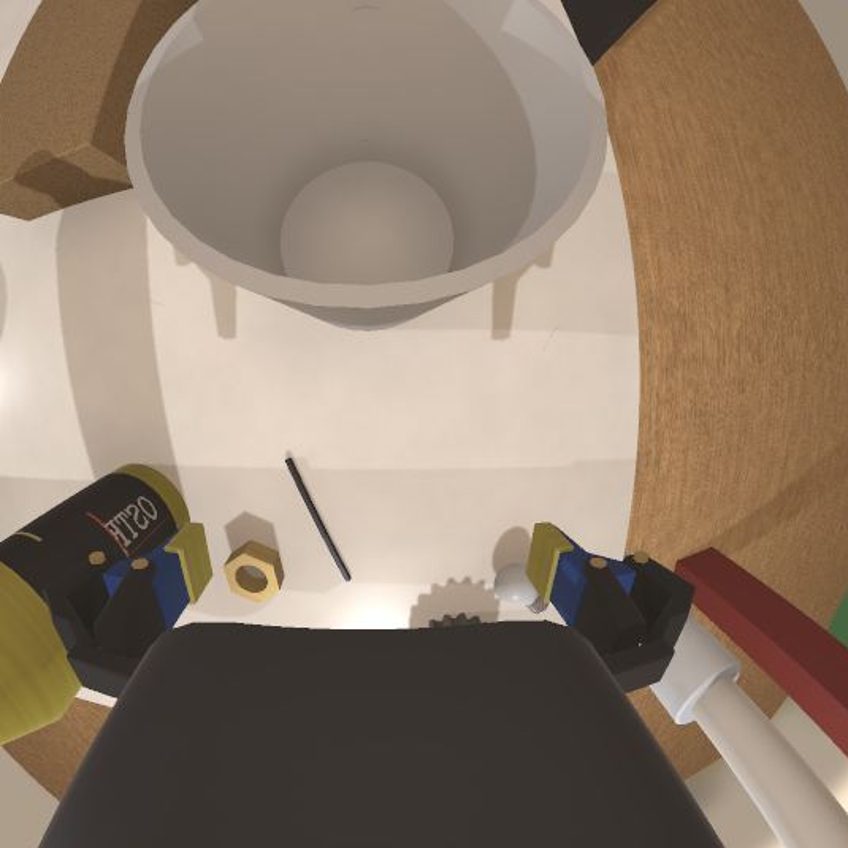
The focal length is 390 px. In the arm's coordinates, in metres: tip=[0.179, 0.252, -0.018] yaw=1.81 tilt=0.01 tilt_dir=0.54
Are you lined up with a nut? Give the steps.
Nut: pixel (251, 582)
Where the gripper would land: (368, 484)
Gap right in the picture ≈ -0.059 m
Gap up in the picture ≈ -0.052 m
Picture right, in the arm's axes = (cos(yaw), sin(yaw)) = (cos(1.81), sin(1.81)) = (-0.237, 0.972)
Picture up, in the arm's axes = (-sin(yaw), cos(yaw)) = (-0.972, -0.237)
Move = gap right * picture right + gap up * picture up = -0.059 * (-0.237, 0.972) + (-0.052) * (-0.972, -0.237) = (0.065, -0.045) m
Target = tip + move = (0.179, 0.252) + (0.065, -0.045) = (0.244, 0.207) m
Length of the move = sqrt(0.065^2 + (-0.045)^2) = 0.079 m
Lined up (within 0.02 m)? 0.079 >= 0.02, so no
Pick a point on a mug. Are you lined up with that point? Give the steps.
Mug: pixel (365, 148)
Where the gripper would land: (368, 484)
Gap right in the picture ≈ -0.002 m
Gap up in the picture ≈ 0.144 m
Picture right, in the arm's axes = (cos(yaw), sin(yaw)) = (cos(1.81), sin(1.81)) = (-0.237, 0.972)
Picture up, in the arm's axes = (-sin(yaw), cos(yaw)) = (-0.972, -0.237)
Move = gap right * picture right + gap up * picture up = -0.002 * (-0.237, 0.972) + 0.144 * (-0.972, -0.237) = (-0.139, -0.036) m
Target = tip + move = (0.179, 0.252) + (-0.139, -0.036) = (0.040, 0.216) m
Length of the move = sqrt((-0.139)^2 + (-0.036)^2) = 0.144 m
Lined up (within 0.02 m)? 0.144 >= 0.02, so no
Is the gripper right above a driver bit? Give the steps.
Driver bit: pixel (317, 519)
Where the gripper would land: (368, 484)
Gap right in the picture ≈ -0.023 m
Gap up in the picture ≈ -0.016 m
Picture right, in the arm's axes = (cos(yaw), sin(yaw)) = (cos(1.81), sin(1.81)) = (-0.237, 0.972)
Picture up, in the arm's axes = (-sin(yaw), cos(yaw)) = (-0.972, -0.237)
Move = gap right * picture right + gap up * picture up = -0.023 * (-0.237, 0.972) + (-0.016) * (-0.972, -0.237) = (0.021, -0.019) m
Target = tip + move = (0.179, 0.252) + (0.021, -0.019) = (0.200, 0.233) m
Length of the move = sqrt(0.021^2 + (-0.019)^2) = 0.028 m
Lined up (within 0.02 m)? 0.028 >= 0.02, so no
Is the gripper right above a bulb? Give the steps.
Bulb: pixel (517, 588)
Where the gripper would land: (368, 484)
Gap right in the picture ≈ 0.071 m
Gap up in the picture ≈ -0.048 m
Picture right, in the arm's axes = (cos(yaw), sin(yaw)) = (cos(1.81), sin(1.81)) = (-0.237, 0.972)
Picture up, in the arm's axes = (-sin(yaw), cos(yaw)) = (-0.972, -0.237)
Move = gap right * picture right + gap up * picture up = 0.071 * (-0.237, 0.972) + (-0.048) * (-0.972, -0.237) = (0.030, 0.080) m
Target = tip + move = (0.179, 0.252) + (0.030, 0.080) = (0.209, 0.332) m
Length of the move = sqrt(0.030^2 + 0.080^2) = 0.085 m
Lined up (within 0.02 m)? 0.085 >= 0.02, so no
